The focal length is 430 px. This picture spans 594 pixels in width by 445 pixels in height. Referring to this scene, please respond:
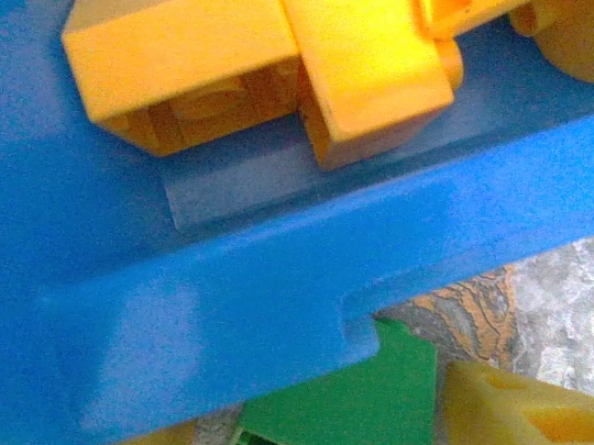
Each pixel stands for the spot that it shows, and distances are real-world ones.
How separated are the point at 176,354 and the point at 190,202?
5.0cm

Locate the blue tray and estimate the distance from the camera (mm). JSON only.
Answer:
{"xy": [175, 322], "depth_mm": 42}

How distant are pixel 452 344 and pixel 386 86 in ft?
0.206

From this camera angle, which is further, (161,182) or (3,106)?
(161,182)

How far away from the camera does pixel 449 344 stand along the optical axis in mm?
95

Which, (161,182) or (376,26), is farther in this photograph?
(161,182)

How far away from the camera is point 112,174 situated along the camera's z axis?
6.7 centimetres

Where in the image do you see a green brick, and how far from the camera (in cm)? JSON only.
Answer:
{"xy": [356, 401], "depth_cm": 7.1}

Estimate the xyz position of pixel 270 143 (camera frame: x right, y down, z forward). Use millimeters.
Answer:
(-5, -16, 89)

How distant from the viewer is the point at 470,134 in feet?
0.295

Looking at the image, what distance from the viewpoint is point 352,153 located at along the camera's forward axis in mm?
75

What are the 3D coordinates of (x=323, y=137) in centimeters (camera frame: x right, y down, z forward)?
(0.4, -1.3, 6.6)

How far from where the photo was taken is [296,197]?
3.36 inches

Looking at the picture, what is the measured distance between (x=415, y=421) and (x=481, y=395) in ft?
0.041

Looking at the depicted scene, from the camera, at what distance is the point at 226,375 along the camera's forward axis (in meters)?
0.043

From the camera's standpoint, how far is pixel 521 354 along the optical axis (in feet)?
0.313

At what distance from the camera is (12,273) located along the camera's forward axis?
0.136 feet

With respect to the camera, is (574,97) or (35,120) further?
(574,97)

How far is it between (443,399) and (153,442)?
0.059 m
